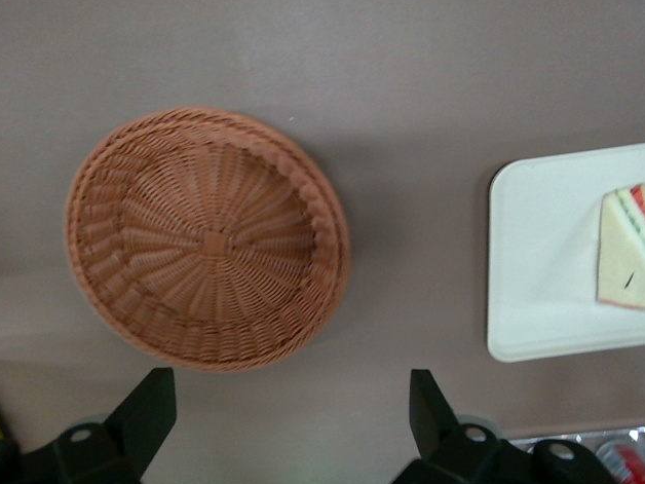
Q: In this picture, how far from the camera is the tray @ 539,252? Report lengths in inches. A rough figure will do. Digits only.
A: 19
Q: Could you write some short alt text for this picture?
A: Overhead view of a round wicker basket and a white tray holding a pale wedge on a grey surface, with black gripper fingers below.
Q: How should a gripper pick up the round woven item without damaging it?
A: Grip it gently by its raised rim so the weave isn't crushed.
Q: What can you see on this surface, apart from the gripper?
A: There is a round wicker basket, a white tray with a pale wedge-shaped item on it, and part of something shiny with red at the lower right edge.
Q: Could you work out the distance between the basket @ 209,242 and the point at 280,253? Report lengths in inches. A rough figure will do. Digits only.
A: 3
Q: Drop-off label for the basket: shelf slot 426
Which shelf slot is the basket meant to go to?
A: The basket should go to shelf slot 426.
